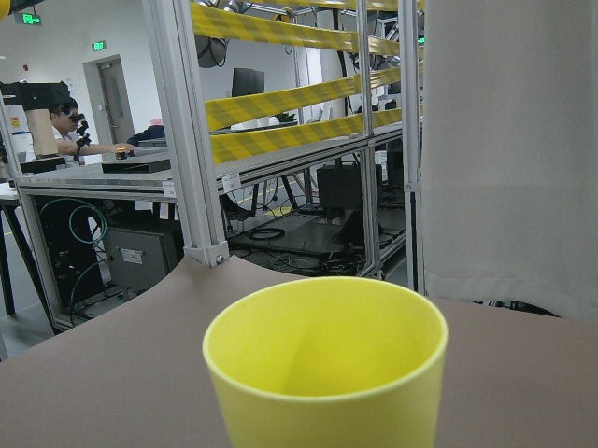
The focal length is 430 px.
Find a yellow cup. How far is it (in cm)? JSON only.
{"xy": [291, 377], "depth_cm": 16.7}
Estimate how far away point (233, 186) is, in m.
1.35
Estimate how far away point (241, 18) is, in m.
1.46
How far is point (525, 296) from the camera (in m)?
0.88
